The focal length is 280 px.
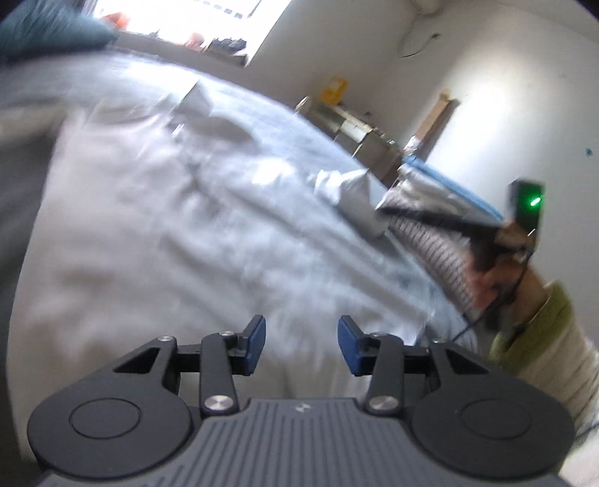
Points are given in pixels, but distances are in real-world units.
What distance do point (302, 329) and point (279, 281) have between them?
0.175 ft

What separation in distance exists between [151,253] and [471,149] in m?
2.079

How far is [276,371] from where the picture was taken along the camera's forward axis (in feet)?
0.648

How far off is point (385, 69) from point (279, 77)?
107.0 centimetres

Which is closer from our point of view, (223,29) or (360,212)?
(360,212)

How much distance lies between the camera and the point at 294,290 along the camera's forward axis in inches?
10.62

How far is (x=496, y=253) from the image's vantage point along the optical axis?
0.822 feet

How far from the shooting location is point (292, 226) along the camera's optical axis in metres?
0.360

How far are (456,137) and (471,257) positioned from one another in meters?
1.920

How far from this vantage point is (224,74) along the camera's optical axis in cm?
185.3

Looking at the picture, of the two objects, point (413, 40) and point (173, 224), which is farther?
point (413, 40)

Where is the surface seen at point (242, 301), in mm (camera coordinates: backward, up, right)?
(-228, -38, -48)

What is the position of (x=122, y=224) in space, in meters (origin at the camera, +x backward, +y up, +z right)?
(-0.210, 0.028, -0.158)

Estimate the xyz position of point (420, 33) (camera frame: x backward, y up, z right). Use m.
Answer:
(-1.900, 2.172, 1.171)

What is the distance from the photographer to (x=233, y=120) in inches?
20.74

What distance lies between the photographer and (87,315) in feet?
0.453

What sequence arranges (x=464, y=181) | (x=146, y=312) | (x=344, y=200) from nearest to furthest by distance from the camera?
(x=146, y=312), (x=344, y=200), (x=464, y=181)

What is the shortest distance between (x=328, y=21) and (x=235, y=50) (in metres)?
0.848

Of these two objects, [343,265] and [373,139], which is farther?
[373,139]

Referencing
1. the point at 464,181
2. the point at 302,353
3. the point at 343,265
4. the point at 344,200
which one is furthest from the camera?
the point at 464,181

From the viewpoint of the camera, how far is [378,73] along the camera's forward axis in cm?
222.6

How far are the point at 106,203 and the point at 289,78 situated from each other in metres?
2.352

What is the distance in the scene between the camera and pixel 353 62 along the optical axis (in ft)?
6.849
